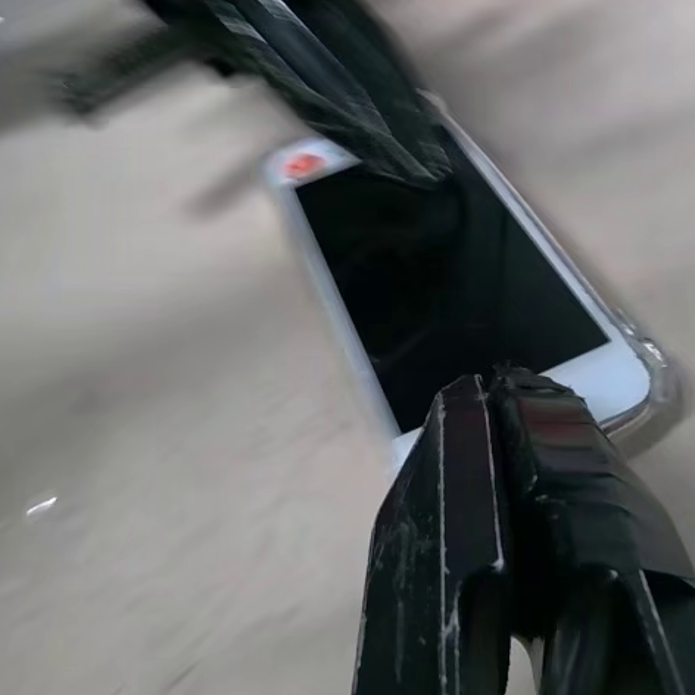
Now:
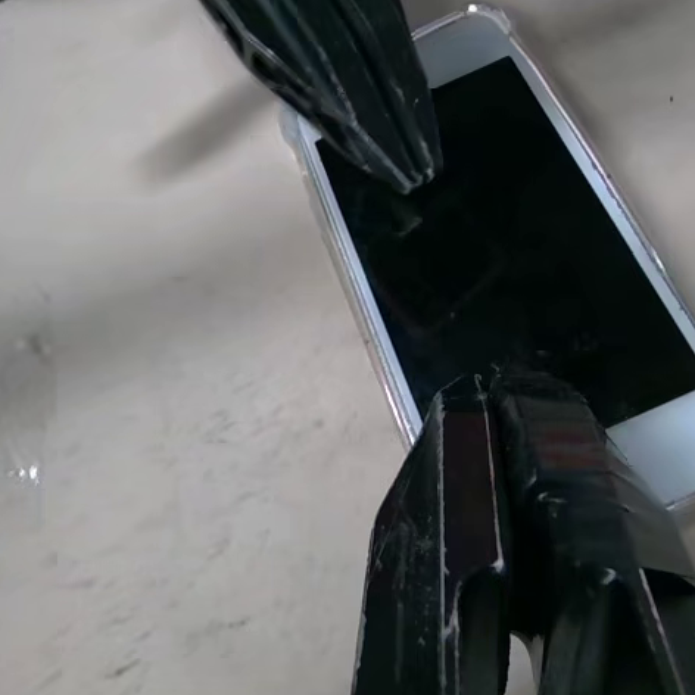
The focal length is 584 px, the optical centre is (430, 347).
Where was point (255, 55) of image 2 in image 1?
moved
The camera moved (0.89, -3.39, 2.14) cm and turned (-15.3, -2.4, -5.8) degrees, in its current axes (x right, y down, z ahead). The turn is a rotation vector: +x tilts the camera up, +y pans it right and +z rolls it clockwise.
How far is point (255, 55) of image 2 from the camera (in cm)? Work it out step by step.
In image 1: it moved, so can't triangulate
Estimated depth ≈ 10.4 cm
